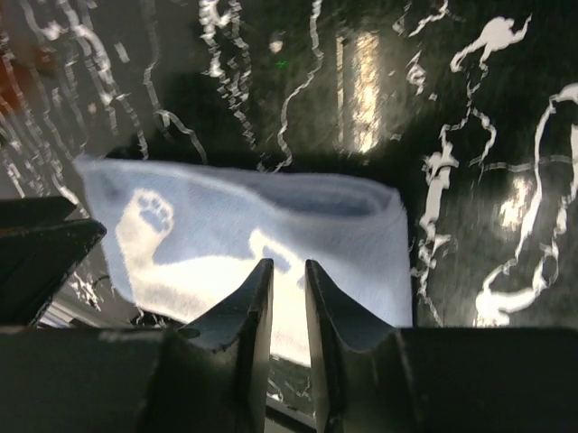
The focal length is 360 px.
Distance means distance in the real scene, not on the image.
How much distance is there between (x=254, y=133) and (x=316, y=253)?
0.07 m

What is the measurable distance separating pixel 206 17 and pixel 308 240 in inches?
4.44

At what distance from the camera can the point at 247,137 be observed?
0.598 ft

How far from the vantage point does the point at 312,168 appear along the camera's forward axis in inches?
6.77

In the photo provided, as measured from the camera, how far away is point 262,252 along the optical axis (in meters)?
0.20

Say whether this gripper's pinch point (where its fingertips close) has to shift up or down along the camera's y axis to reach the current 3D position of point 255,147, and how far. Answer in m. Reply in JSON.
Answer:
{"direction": "up", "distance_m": 0.057}

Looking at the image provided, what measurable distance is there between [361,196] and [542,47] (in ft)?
0.26

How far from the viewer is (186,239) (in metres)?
0.23

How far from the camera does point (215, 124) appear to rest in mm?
189

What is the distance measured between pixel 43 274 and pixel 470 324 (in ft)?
0.73

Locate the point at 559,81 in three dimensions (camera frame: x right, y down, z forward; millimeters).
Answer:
(83, -43, 109)

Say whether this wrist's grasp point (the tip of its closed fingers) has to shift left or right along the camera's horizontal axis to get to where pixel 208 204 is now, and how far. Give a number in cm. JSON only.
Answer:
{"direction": "left", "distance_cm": 4.6}

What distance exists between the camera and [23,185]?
1.192ft

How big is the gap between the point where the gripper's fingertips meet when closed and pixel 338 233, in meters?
0.03

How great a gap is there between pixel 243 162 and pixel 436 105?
0.10 metres

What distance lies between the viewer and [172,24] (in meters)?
0.17

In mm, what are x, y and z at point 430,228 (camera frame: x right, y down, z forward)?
(61, 4, 157)

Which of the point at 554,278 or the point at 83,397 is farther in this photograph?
the point at 554,278

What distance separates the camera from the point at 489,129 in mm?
125

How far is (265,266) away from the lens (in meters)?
0.13

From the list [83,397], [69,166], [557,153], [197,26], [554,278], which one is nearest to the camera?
[83,397]

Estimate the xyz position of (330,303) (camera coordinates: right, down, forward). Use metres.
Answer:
(0.010, 0.022, 0.094)

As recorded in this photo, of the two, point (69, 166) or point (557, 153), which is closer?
point (557, 153)

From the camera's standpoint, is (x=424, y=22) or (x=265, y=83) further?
(x=265, y=83)

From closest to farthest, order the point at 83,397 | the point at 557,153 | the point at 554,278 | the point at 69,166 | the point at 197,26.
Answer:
the point at 83,397 → the point at 557,153 → the point at 554,278 → the point at 197,26 → the point at 69,166

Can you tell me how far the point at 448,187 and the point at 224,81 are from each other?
0.11 metres

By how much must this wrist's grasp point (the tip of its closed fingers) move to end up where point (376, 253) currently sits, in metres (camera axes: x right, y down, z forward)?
(0.039, -0.005, 0.009)
